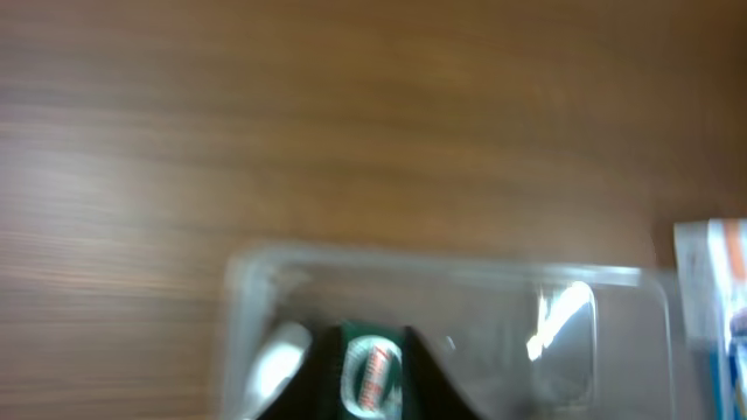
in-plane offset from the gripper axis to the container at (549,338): Right: 15.7 cm / down: 18.0 cm
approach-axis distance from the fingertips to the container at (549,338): 18.3 cm
